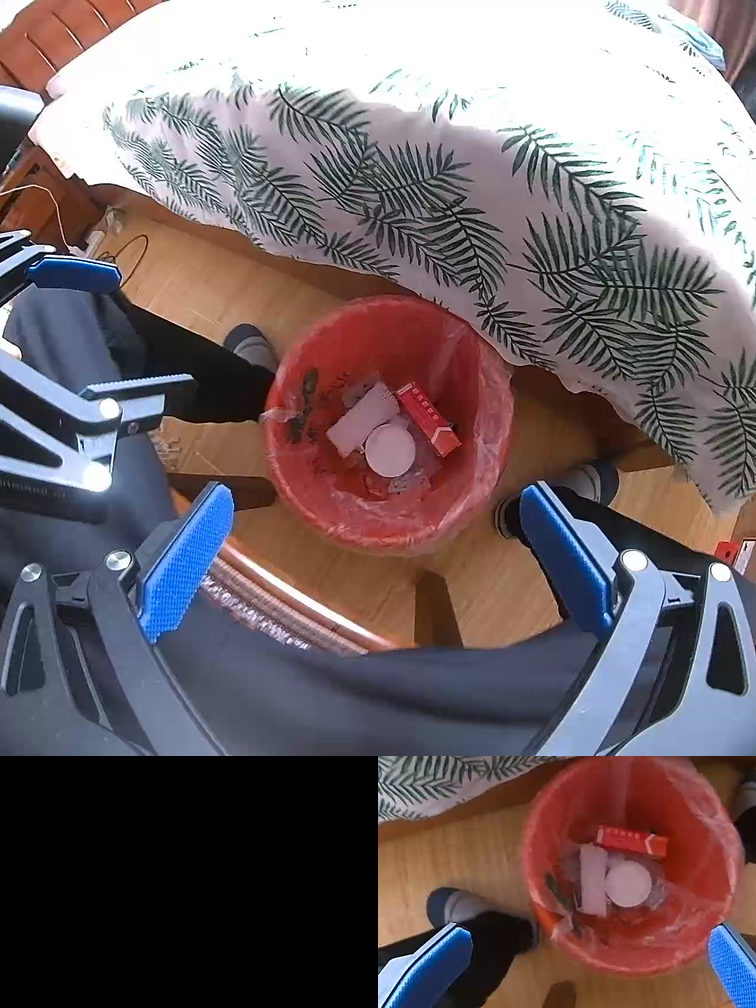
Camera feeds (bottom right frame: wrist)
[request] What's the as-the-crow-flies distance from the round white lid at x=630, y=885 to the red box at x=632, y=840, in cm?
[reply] 9 cm
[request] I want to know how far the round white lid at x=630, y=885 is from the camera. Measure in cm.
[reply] 60 cm
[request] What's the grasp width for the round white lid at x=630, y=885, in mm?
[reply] 92 mm
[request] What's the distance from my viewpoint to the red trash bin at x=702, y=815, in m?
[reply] 0.42 m
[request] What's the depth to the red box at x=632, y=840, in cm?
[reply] 60 cm
